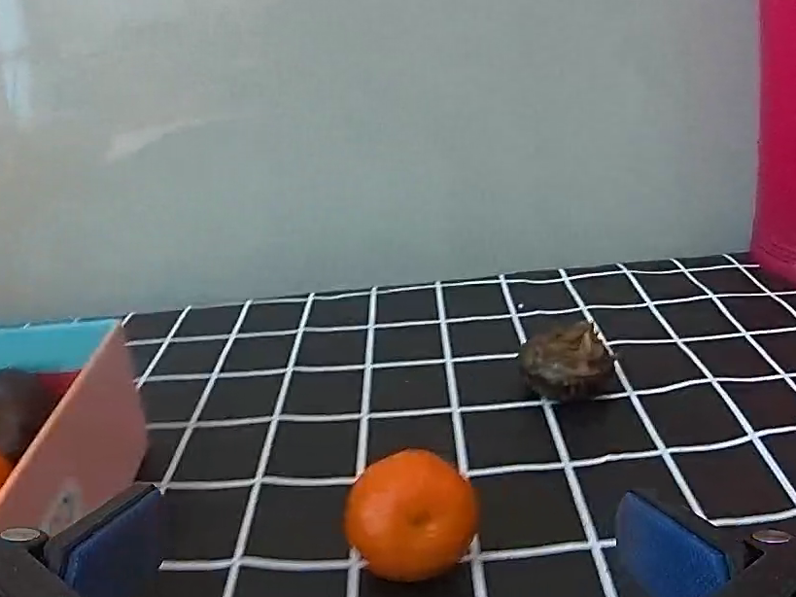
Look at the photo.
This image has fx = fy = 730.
the tangerine at (412, 513) how wide
Use centimeters.
~3.8 centimetres
Can you measure the dark brown wrinkled fruit at (569, 365) to the tangerine at (412, 513) (centimeters)?
~12.2 centimetres
Before I do anything, I need to know how wide the dark brown wrinkled fruit at (569, 365) is. Use centimeters.
~3.9 centimetres
Guess how far the tangerine at (412, 513) is from the lens. Use centimeters.
~20.6 centimetres
